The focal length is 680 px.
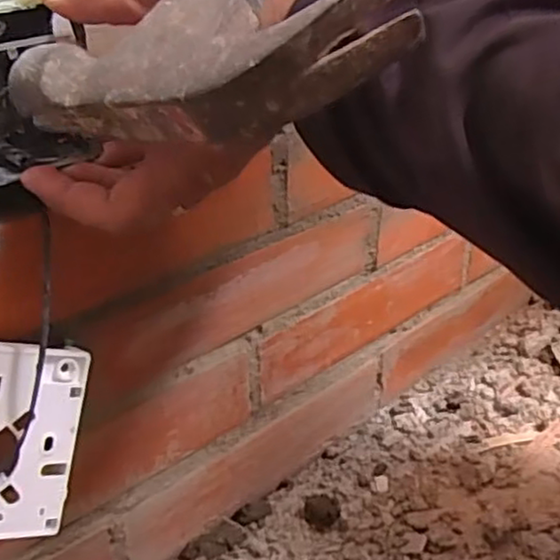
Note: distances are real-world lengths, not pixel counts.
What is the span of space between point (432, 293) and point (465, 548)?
7.81 inches

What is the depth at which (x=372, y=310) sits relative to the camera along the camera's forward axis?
536 mm

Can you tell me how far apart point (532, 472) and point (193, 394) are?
0.908 ft

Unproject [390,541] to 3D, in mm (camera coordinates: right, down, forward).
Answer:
(73, 176, 480)

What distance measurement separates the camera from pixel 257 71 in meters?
0.171

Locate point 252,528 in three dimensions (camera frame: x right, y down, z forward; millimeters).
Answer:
(-20, 174, 491)

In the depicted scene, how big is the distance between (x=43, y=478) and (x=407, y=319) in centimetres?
34.7

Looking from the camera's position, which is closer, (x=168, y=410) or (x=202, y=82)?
(x=202, y=82)

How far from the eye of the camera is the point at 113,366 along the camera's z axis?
0.377m

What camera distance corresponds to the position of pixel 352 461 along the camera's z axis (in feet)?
1.782

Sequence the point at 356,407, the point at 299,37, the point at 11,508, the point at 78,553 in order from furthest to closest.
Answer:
the point at 356,407 → the point at 78,553 → the point at 11,508 → the point at 299,37

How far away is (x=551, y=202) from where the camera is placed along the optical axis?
224mm

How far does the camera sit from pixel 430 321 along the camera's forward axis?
60.4 centimetres

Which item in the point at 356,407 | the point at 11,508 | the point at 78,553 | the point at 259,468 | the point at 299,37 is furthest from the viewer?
the point at 356,407

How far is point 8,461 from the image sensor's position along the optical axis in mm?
307

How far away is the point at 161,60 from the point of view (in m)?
0.188

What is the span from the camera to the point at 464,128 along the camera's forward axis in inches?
8.99

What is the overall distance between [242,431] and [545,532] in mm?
216

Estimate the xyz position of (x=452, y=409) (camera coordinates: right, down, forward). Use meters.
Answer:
(0.142, 0.107, 0.585)

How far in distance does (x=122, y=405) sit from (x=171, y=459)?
2.72 inches

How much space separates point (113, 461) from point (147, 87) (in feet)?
0.932

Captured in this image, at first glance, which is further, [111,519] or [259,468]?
[259,468]

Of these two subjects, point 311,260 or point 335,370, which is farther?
point 335,370
